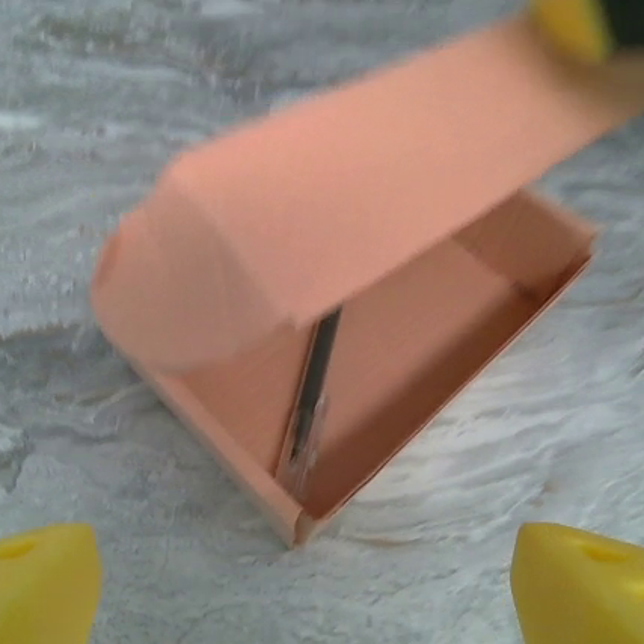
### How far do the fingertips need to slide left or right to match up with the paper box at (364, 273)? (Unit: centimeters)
Right by 1.1 cm.

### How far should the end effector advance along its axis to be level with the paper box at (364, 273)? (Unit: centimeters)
Approx. 3.4 cm.

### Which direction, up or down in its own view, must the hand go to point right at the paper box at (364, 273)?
Up.

